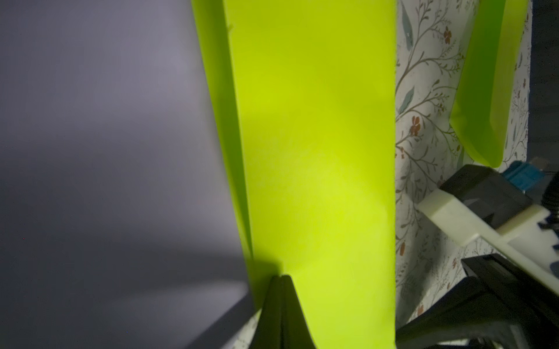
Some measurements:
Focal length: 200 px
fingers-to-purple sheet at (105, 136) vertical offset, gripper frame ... 71mm up
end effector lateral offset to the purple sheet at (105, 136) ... 52mm left
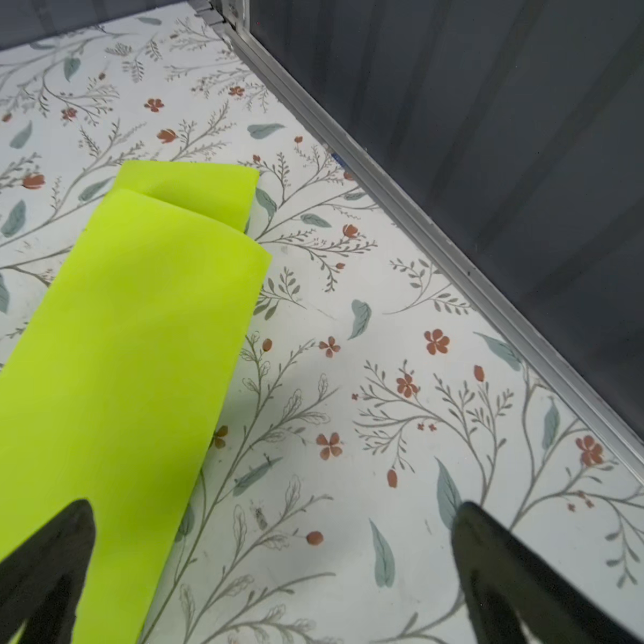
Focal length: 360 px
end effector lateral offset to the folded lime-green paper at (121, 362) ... 85mm left
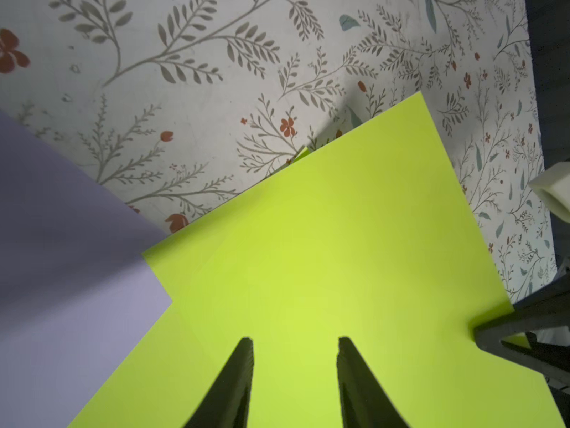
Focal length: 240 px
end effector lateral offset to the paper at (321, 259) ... 18mm right
